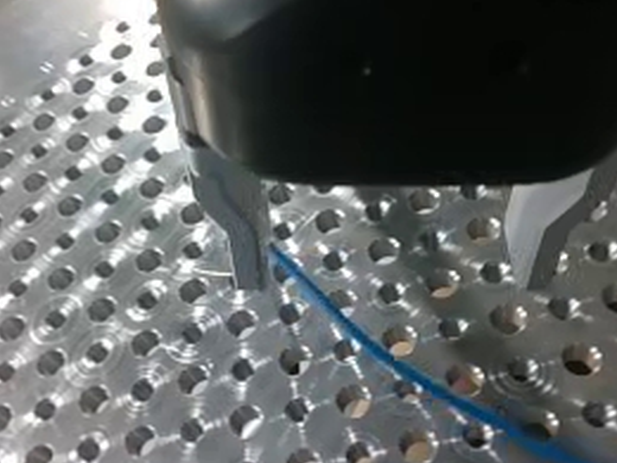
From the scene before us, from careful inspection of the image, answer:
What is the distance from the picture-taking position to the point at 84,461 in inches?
7.41

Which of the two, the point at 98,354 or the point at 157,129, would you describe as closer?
the point at 98,354

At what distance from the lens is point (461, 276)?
190mm

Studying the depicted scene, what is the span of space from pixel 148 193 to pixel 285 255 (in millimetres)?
56

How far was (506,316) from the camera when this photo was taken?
0.183 metres

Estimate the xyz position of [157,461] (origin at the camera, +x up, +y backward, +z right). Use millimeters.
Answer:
(-58, -183, -38)

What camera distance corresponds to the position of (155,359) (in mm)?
200

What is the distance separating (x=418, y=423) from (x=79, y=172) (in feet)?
0.473

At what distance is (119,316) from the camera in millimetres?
211

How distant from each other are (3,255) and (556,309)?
0.169 meters

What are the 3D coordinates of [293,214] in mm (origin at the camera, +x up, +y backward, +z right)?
(5, -216, -5)

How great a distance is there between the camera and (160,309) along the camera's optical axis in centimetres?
20.9

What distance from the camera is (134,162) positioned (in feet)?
0.799

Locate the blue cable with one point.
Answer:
(380, 350)

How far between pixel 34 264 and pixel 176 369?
6.5cm

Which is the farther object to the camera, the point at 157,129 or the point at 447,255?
the point at 157,129

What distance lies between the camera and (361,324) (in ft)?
0.623

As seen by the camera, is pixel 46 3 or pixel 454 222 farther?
pixel 46 3
